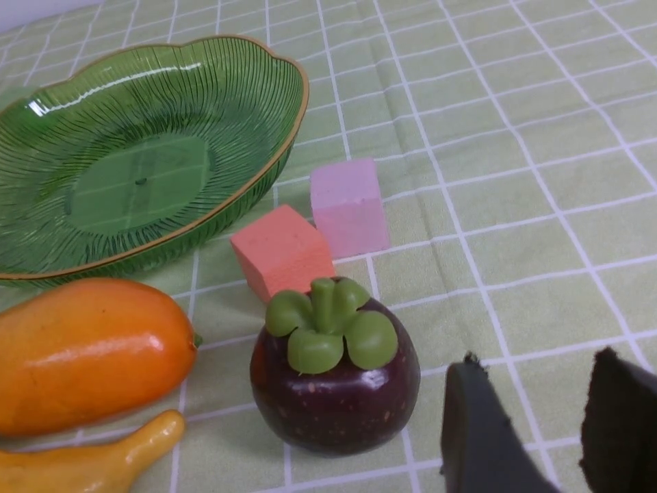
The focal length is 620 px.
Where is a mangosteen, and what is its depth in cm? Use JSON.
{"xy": [332, 363], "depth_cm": 21.1}
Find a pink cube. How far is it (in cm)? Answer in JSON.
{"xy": [345, 187], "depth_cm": 31.4}
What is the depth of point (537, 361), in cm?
25.8
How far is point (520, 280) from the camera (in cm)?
29.0
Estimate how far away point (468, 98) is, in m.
0.405
